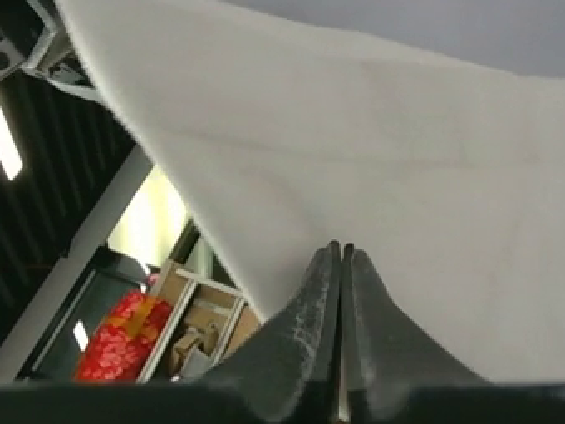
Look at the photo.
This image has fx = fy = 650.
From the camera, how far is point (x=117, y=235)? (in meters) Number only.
3.853

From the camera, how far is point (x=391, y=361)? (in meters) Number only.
0.082

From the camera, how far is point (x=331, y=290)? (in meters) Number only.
0.113

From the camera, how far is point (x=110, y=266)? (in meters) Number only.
3.864

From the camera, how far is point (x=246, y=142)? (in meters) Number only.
0.152

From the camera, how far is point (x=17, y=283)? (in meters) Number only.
3.748

